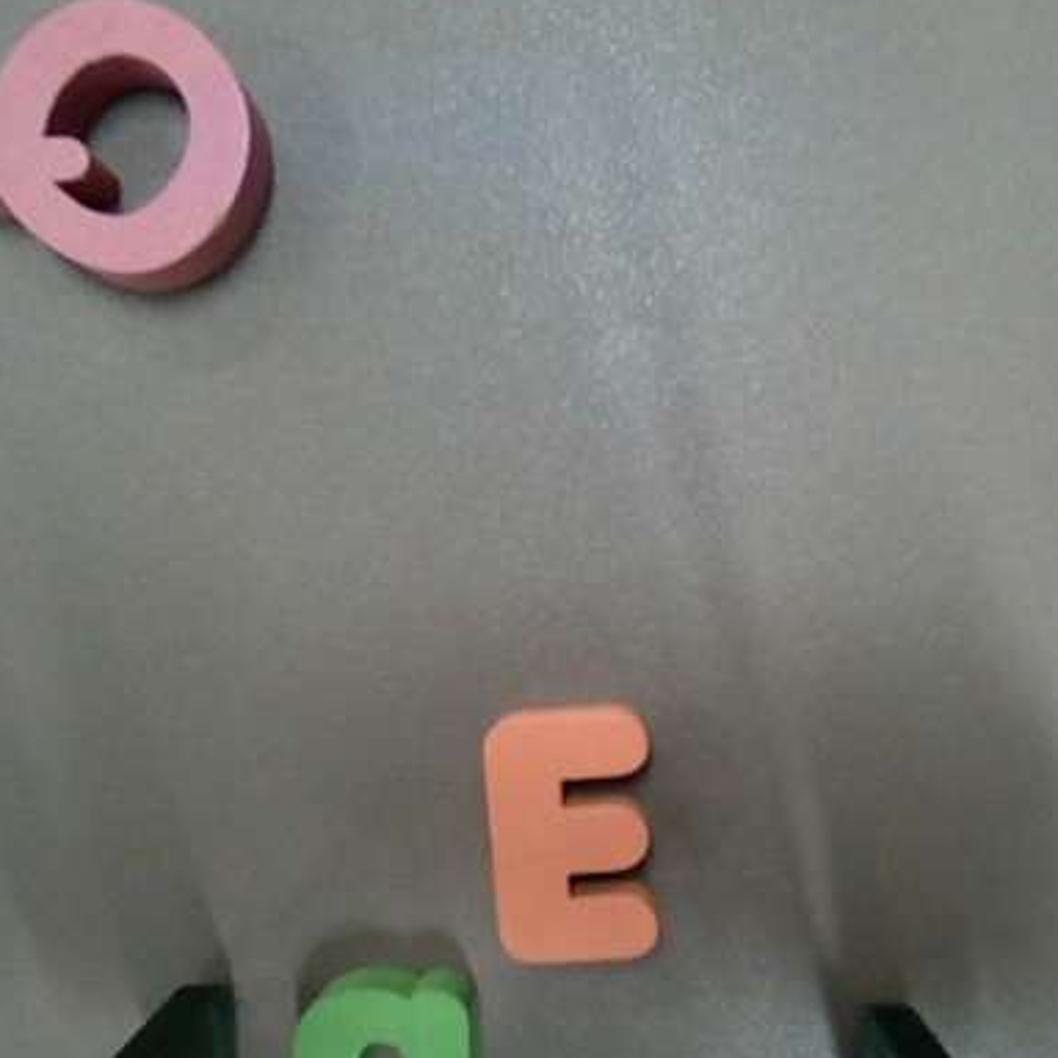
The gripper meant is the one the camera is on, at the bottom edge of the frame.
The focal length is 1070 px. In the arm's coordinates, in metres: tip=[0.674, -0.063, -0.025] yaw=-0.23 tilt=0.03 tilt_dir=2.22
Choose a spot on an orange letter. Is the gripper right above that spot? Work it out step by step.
Orange letter: pixel (545, 835)
Where the gripper would land: (552, 1043)
Gap right in the image ~ 0.002 m
Gap up in the image ~ 0.040 m
Image right, in the arm's axes = (cos(yaw), sin(yaw)) = (cos(-0.23), sin(-0.23)) = (0.974, -0.228)
Image up, in the arm's axes = (-sin(yaw), cos(yaw)) = (0.228, 0.974)
Move = gap right * image right + gap up * image up = 0.002 * (0.974, -0.228) + 0.040 * (0.228, 0.974) = (0.011, 0.039) m
New position = tip + move = (0.674, -0.063) + (0.011, 0.039) = (0.685, -0.024) m
Length of the move = sqrt(0.011**2 + 0.039**2) = 0.041 m
Lined up (within 0.02 m)? 0.041 >= 0.02, so no
